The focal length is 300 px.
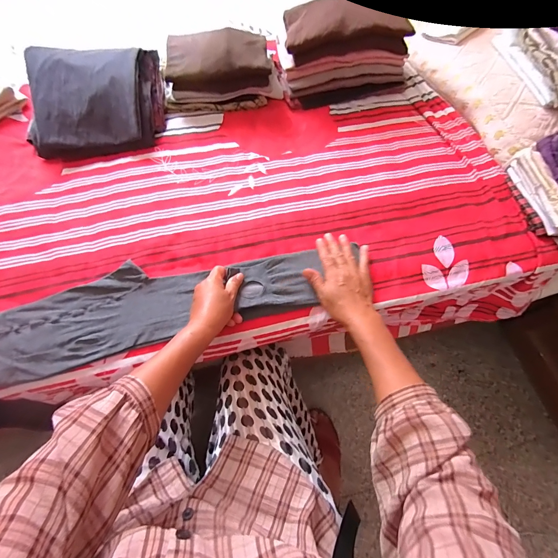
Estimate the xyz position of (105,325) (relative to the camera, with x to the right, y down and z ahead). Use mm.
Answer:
(-290, 78, 495)

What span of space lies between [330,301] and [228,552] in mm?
327

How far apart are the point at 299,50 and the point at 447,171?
41.5 cm

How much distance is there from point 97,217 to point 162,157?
7.42 inches

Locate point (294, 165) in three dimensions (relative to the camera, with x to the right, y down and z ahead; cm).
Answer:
(3.4, -24.4, 64.1)

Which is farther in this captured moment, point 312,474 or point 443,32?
point 443,32

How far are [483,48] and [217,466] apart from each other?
1.040 meters

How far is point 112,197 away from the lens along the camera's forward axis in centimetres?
59.1

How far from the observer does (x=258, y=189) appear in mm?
610

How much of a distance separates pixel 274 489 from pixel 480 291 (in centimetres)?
51.4

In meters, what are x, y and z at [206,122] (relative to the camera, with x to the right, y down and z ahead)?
(-0.173, -0.372, 0.705)

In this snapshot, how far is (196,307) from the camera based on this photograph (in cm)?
45.3

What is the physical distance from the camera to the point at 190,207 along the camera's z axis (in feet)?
1.913

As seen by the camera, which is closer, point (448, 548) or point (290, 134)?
point (448, 548)

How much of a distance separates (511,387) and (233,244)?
0.941m

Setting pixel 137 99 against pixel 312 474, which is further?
pixel 137 99

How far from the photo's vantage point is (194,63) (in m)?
0.660

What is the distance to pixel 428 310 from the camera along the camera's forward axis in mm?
640

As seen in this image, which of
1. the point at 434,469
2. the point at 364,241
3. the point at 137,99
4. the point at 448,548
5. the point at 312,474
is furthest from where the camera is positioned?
the point at 137,99

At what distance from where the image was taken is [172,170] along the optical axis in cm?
62.4

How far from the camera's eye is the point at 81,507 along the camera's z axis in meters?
0.250

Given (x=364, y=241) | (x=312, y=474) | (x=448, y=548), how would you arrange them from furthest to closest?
1. (x=364, y=241)
2. (x=312, y=474)
3. (x=448, y=548)

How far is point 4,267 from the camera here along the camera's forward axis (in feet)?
1.710
